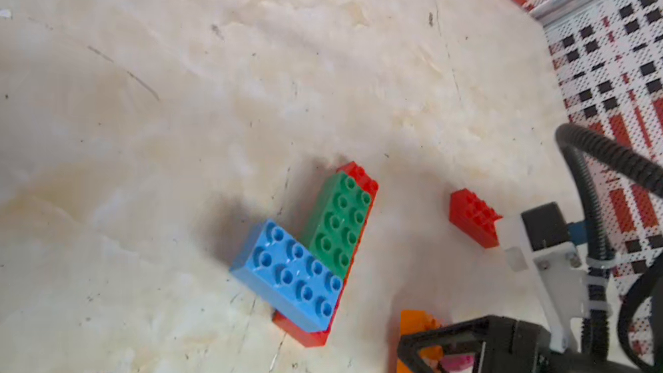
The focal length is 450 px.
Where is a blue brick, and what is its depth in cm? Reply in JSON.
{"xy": [278, 269], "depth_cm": 25.1}
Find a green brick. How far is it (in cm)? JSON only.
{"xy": [331, 236], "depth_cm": 28.8}
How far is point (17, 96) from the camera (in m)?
0.229
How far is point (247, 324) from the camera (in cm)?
27.2
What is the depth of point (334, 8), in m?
0.432
